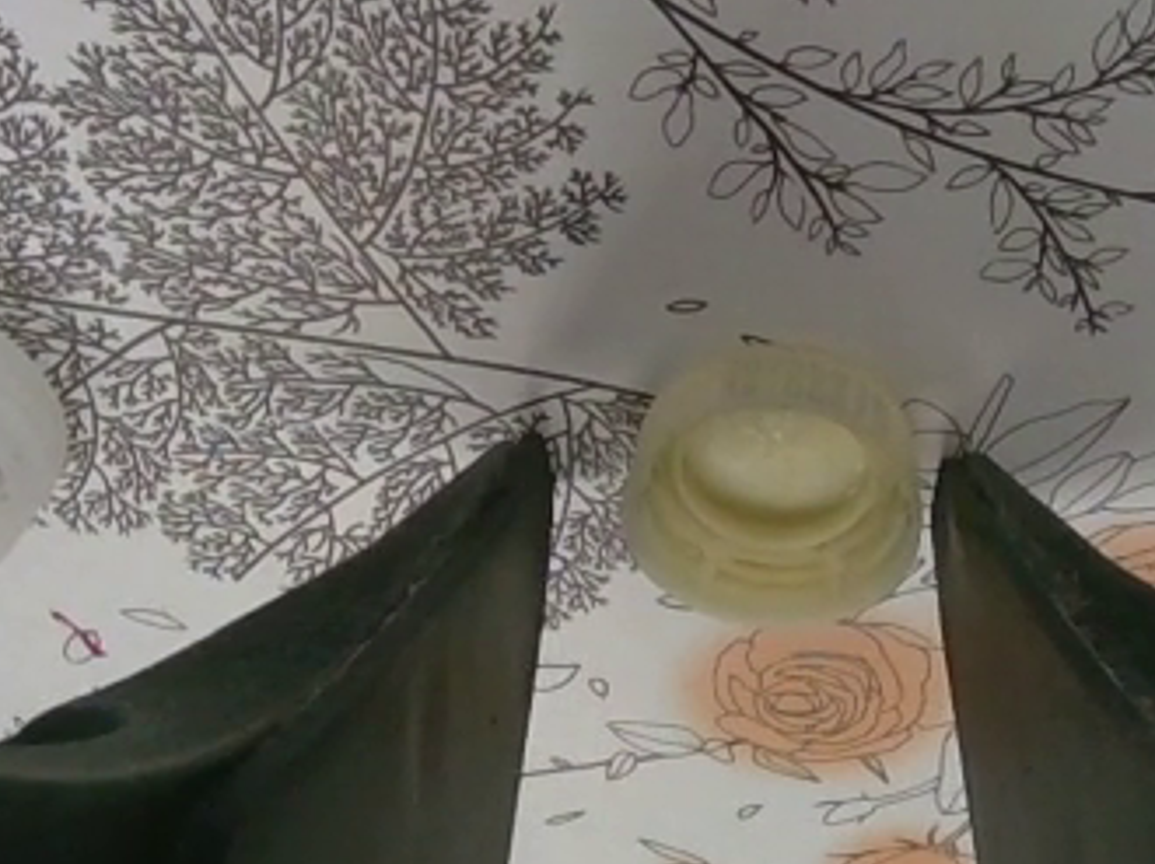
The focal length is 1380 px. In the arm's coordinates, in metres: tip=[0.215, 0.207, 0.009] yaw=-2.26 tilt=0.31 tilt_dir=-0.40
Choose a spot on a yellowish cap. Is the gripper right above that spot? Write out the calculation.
Yellowish cap: at (771, 470)
Where the gripper would land: (739, 475)
Offset right in the picture ≈ 0.003 m
Offset up in the picture ≈ 0.004 m
Picture right, in the arm's axes = (cos(yaw), sin(yaw)) = (cos(-2.26), sin(-2.26)) = (-0.636, -0.772)
Picture up, in the arm's axes = (-sin(yaw), cos(yaw)) = (0.772, -0.636)
Move = offset right × picture right + offset up × picture up = 0.003 × (-0.636, -0.772) + 0.004 × (0.772, -0.636) = (0.001, -0.005) m
Target = tip + move = (0.215, 0.207) + (0.001, -0.005) = (0.216, 0.202) m
Length of the move = √(0.001² + (-0.005)²) = 0.005 m
Lined up (within 0.02 m)? 0.005 < 0.02, so yes
